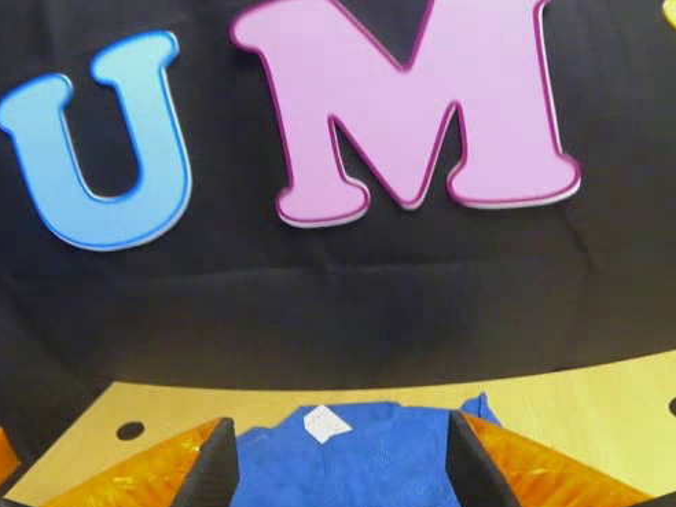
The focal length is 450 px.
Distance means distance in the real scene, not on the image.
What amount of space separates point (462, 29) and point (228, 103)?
291 mm

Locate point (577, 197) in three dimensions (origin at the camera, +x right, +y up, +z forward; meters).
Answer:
(0.293, 0.077, 0.480)

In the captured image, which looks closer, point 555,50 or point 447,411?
point 555,50

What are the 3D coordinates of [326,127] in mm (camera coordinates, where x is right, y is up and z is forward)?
(-13, 163, 484)

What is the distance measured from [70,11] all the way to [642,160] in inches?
31.36

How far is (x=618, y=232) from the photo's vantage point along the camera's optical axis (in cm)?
49.2

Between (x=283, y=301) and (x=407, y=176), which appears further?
(x=283, y=301)

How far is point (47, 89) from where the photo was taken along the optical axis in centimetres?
49.4

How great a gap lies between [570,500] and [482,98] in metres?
0.465

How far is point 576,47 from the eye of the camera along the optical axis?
0.415 m

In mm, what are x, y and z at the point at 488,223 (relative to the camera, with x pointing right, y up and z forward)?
(182, 41, 511)

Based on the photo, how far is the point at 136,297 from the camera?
635 millimetres

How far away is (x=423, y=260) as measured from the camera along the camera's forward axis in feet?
1.794

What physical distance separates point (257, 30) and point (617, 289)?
604 mm

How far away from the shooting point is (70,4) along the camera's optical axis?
1.456 ft

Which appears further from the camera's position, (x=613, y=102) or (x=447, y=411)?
(x=447, y=411)

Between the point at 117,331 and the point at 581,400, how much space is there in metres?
0.751

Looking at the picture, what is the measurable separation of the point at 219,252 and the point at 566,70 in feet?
1.693

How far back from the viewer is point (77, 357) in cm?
72.5

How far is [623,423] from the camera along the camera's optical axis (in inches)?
18.63

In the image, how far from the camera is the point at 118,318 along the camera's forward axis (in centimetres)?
66.0
